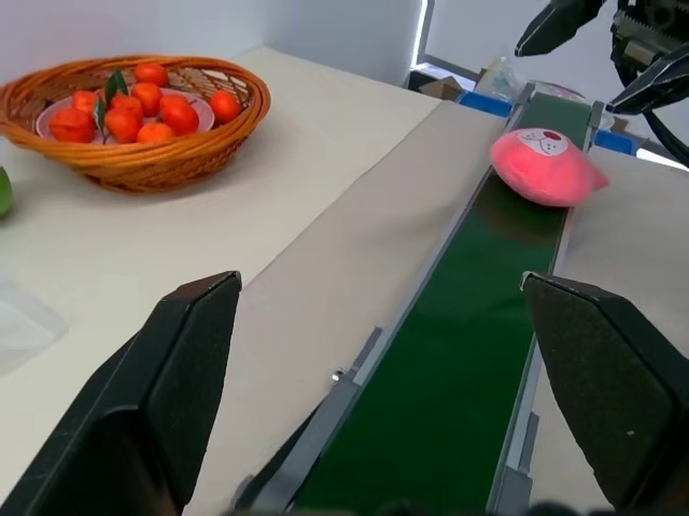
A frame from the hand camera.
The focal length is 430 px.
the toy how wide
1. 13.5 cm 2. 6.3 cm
2
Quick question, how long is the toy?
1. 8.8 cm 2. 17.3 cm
1
